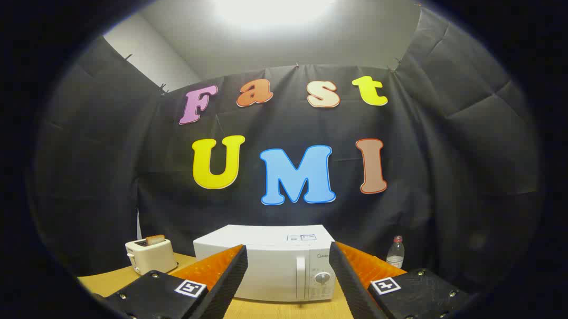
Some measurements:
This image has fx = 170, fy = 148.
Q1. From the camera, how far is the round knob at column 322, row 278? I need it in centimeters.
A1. 33.2cm

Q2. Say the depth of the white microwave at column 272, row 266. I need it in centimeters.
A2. 35.6cm

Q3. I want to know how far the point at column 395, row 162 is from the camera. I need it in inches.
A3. 28.9in

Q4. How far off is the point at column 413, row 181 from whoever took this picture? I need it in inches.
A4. 26.1in

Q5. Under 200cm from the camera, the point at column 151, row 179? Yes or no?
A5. yes

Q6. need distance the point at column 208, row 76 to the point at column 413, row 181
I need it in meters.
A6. 2.963m

